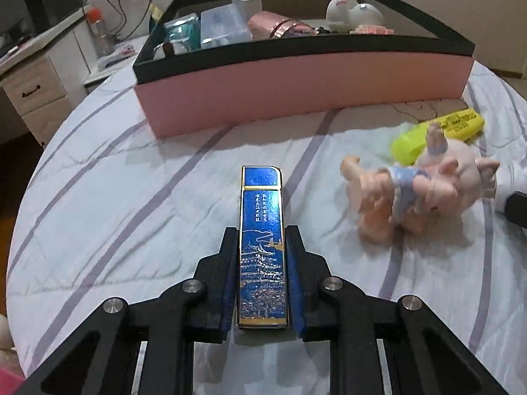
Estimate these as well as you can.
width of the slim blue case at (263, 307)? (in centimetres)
About 1.8 centimetres across.
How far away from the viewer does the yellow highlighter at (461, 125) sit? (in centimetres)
The yellow highlighter at (461, 125) sits about 14.5 centimetres away.
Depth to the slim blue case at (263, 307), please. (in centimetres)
8.8 centimetres from the camera.
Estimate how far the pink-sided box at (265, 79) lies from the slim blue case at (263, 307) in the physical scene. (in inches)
It comes to 5.0 inches.
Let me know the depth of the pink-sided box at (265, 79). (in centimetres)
It's 15.7 centimetres away.
